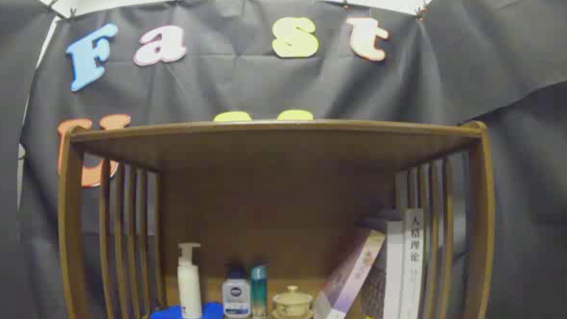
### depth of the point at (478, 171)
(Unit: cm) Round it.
35cm

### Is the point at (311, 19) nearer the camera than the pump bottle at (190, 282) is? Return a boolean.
false

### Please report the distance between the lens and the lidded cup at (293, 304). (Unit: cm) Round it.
57cm

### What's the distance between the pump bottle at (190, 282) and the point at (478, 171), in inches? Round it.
23in

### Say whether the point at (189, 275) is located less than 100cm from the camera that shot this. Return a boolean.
true

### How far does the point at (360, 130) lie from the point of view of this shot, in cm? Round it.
36cm

